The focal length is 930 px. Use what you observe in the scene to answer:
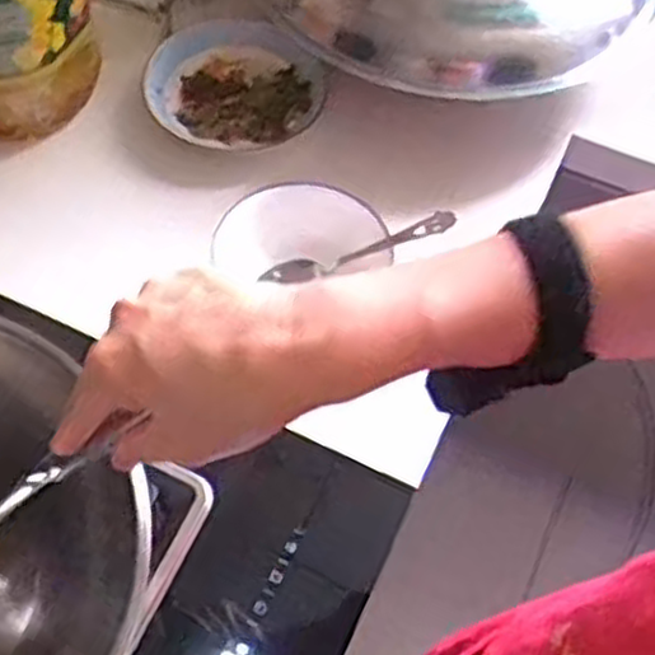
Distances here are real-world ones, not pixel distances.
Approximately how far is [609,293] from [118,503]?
0.328 metres

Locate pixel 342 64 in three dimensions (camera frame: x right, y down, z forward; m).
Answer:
(0.011, -0.228, 0.815)

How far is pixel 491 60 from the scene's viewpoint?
2.698ft

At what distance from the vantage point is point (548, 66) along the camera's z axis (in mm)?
836

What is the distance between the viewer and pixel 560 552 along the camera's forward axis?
137.4 centimetres

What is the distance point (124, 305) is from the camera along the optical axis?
1.323 ft

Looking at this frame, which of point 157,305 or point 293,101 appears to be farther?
point 293,101

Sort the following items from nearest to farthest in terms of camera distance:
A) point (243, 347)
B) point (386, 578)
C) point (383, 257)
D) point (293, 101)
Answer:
point (243, 347) < point (383, 257) < point (293, 101) < point (386, 578)

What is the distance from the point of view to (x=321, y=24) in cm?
83.0

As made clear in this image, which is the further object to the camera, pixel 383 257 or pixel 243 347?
pixel 383 257

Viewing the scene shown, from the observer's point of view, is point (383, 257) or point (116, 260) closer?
point (383, 257)

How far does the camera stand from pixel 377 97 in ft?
2.655

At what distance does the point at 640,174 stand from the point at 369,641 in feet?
2.672

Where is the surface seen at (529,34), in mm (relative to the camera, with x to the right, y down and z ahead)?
(174, -256, 841)

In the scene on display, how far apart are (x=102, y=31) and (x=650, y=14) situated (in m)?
0.529

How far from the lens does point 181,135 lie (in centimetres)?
85.9

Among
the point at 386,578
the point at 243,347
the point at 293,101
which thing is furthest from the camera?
the point at 386,578

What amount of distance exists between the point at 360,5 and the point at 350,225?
21.4 centimetres

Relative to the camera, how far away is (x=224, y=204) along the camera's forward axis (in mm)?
828

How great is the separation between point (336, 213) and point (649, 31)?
1.307 feet

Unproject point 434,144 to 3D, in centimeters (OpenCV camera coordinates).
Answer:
(9.4, -16.7, 86.5)

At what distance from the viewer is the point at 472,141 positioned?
0.863m

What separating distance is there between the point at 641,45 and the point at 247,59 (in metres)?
0.378
